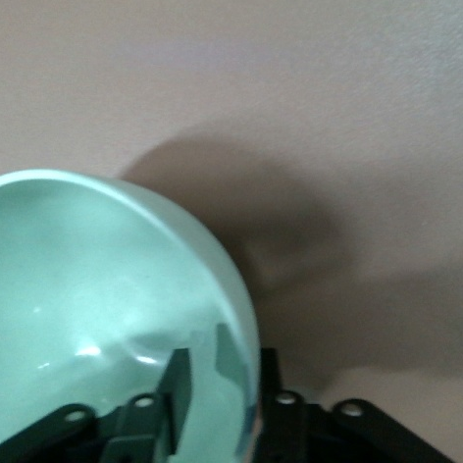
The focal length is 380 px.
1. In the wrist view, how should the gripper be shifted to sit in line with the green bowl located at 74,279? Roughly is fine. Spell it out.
left seven centimetres, then up three centimetres
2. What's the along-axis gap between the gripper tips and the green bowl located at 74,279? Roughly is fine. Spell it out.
two centimetres
